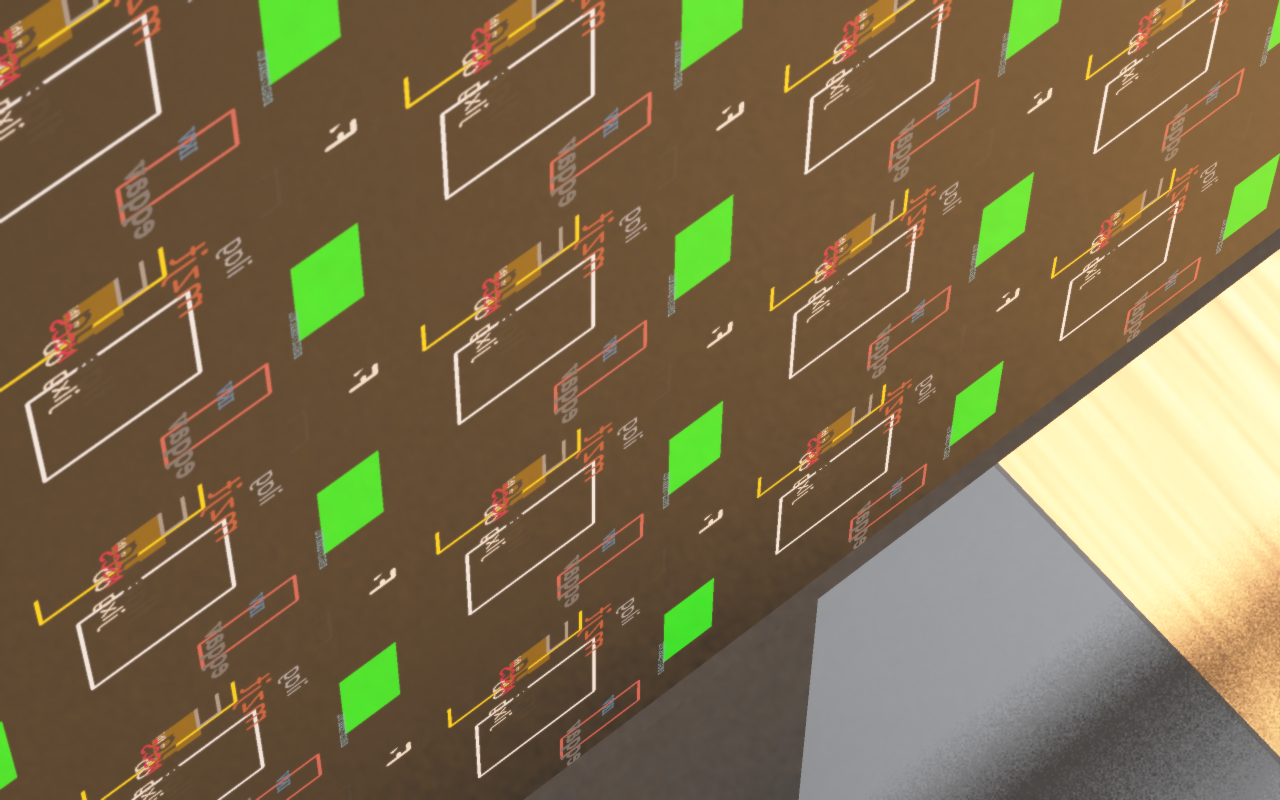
depth order the surface at [387, 682] vs the surface at [833, 739] - farther: the surface at [833, 739]
est. distance the surface at [29, 117] to the surface at [392, 521]: 15.9 centimeters
range the surface at [387, 682] to the surface at [833, 739]: 25.2 centimeters
